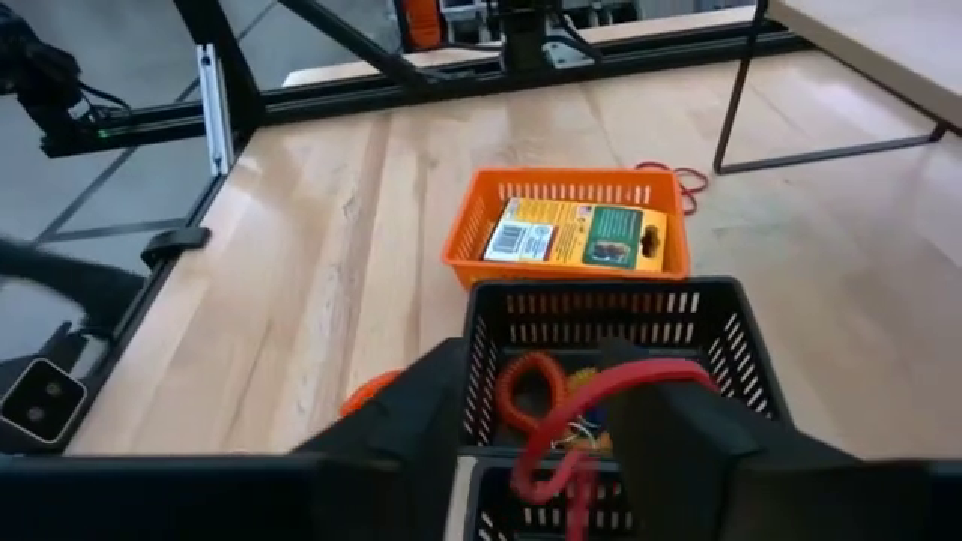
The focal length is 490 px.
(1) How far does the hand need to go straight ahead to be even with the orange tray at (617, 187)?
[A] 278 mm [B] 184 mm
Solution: [A]
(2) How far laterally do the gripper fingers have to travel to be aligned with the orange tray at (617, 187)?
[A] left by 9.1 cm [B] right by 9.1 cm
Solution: [B]
